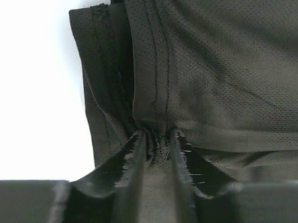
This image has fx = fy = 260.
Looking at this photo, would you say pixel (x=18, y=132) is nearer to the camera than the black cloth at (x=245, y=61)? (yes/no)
no

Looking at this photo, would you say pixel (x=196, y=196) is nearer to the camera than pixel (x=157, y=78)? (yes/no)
yes

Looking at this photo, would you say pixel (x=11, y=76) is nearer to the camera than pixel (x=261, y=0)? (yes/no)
no

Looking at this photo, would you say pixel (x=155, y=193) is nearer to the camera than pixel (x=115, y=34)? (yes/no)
no

